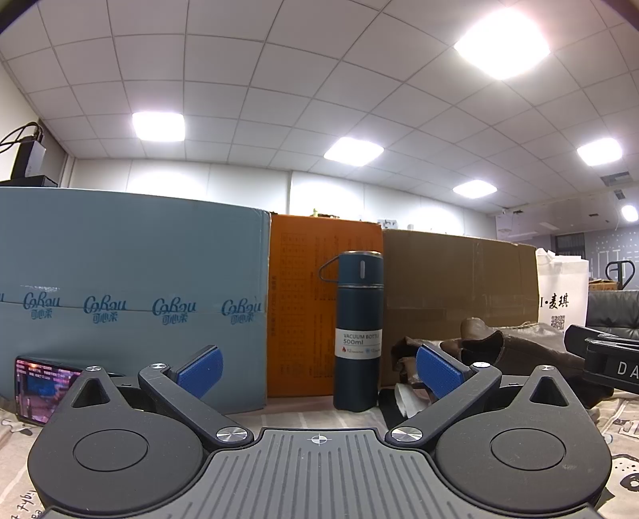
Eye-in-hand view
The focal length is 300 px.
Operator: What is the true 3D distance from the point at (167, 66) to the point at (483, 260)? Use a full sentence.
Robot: The point at (167, 66) and the point at (483, 260) sit about 2.55 meters from each other.
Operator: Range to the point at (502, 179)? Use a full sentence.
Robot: The camera is separated from the point at (502, 179) by 3.64 meters.
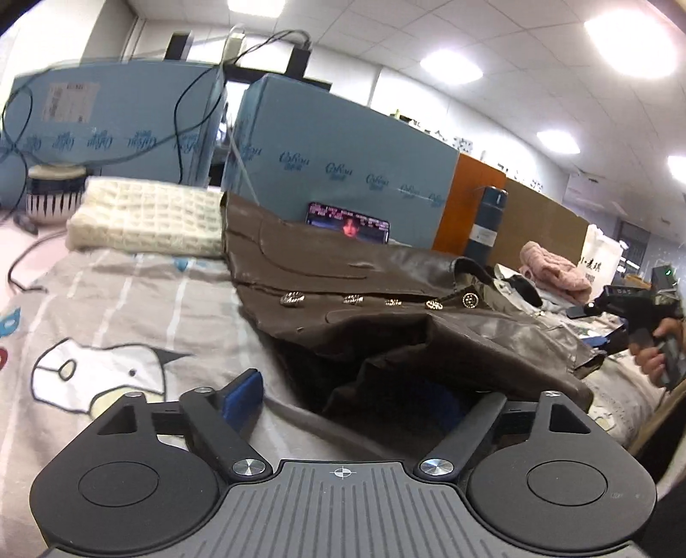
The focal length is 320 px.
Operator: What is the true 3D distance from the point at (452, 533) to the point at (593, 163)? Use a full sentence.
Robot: The point at (452, 533) and the point at (593, 163) sit about 5.75 meters from each other.
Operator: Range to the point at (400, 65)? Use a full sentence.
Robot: The camera is separated from the point at (400, 65) by 3.30 meters.
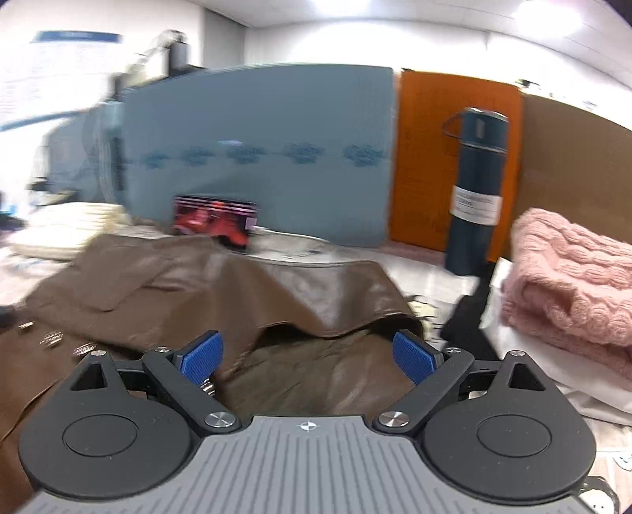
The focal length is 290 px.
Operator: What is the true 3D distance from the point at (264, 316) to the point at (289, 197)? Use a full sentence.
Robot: The point at (264, 316) and the point at (289, 197) sit about 0.23 meters from each other.
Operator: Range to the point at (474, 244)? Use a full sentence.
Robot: The camera is separated from the point at (474, 244) by 0.35 meters.
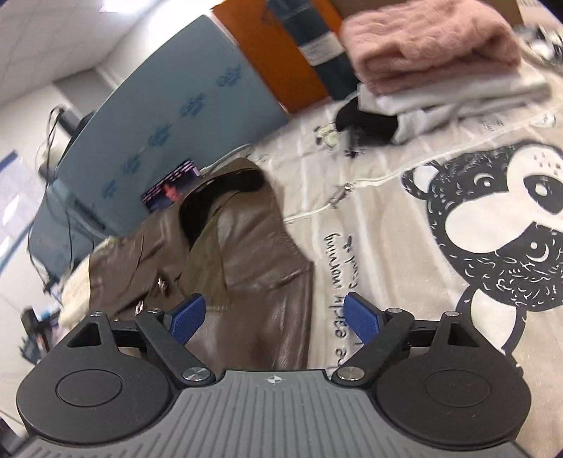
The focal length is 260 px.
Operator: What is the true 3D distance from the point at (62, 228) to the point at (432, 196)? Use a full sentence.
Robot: The point at (62, 228) and the point at (432, 196) sit about 0.80 meters from each other.
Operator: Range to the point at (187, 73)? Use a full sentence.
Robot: The camera is separated from the point at (187, 73) by 0.39 meters.
